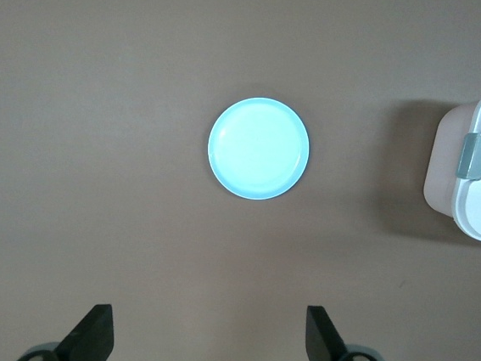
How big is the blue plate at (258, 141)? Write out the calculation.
Physical size ≈ 18.5 cm
Opposite edges: (258, 98), (258, 199)
Size in pixels = 199 - 98 = 101 px
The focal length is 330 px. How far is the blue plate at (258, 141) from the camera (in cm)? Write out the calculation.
Distance from the camera = focal length * physical size / size in pixels = 330 * 18.5 / 101 = 60.4 cm
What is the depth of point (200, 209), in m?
0.645
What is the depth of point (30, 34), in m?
0.606
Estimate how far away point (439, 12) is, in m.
0.574
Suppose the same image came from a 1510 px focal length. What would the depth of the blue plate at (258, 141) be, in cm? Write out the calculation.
Distance from the camera = focal length * physical size / size in pixels = 1510 * 18.5 / 101 = 276.6 cm
